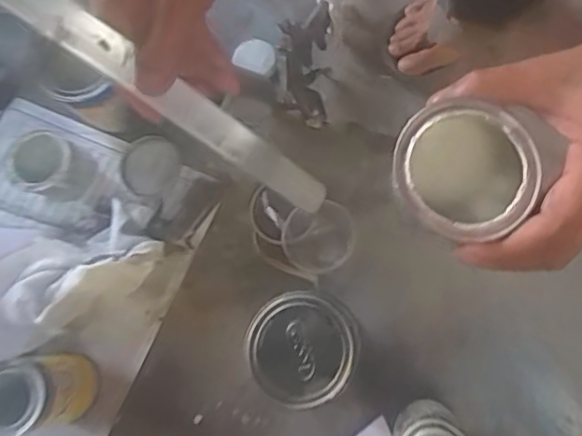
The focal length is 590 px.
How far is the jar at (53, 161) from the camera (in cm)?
72.2
